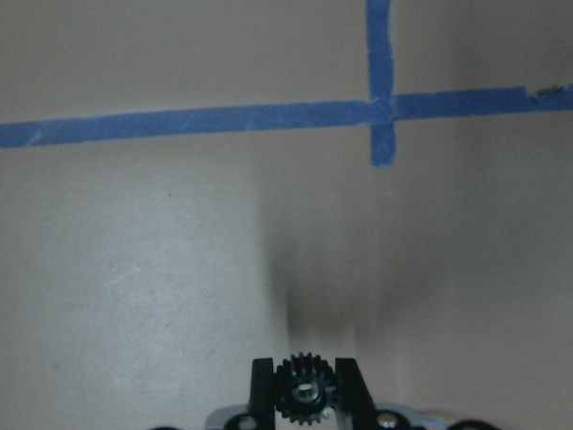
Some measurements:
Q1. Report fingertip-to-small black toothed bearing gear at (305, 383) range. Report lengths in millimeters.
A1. 15mm

